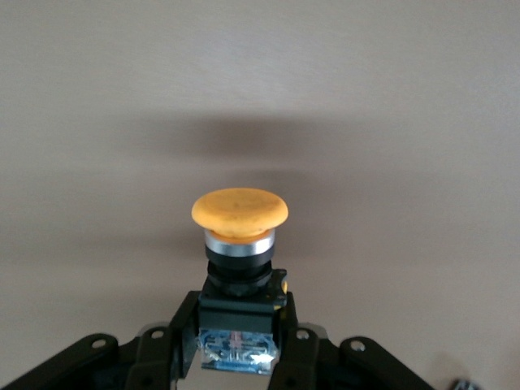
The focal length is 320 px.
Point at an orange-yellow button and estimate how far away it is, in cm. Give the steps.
Position in the image: (236, 213)
Opposite edges: (192, 212), (288, 212)
Apparent span = 288 - 192 = 96 px
Actual span ≈ 4.1 cm
Distance = focal length · actual span / apparent span = 320 · 4.1 / 96 = 13.7 cm
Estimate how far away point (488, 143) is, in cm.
25.5
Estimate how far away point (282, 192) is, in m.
0.260
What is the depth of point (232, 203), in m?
0.138
